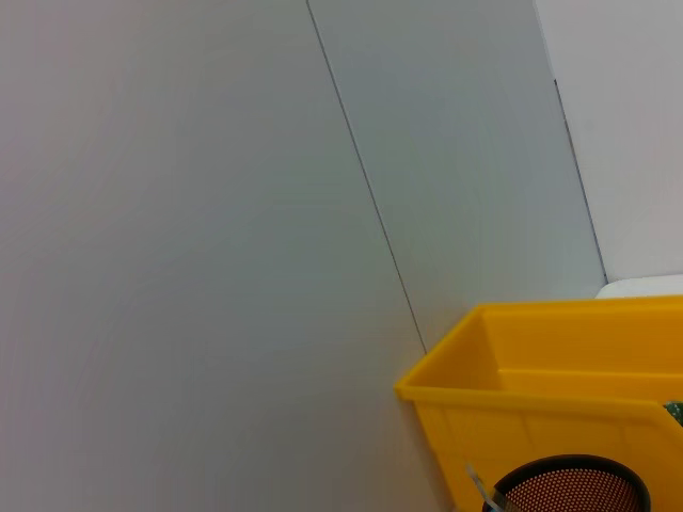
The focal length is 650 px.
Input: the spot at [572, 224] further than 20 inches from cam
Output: yep
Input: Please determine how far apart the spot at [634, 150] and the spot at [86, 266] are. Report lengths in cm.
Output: about 64.9 centimetres
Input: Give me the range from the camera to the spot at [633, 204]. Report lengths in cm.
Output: about 77.4 centimetres
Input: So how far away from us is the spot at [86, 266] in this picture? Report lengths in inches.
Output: about 12.1 inches
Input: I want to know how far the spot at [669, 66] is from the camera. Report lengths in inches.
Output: about 27.4 inches
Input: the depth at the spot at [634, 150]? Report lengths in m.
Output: about 0.748 metres
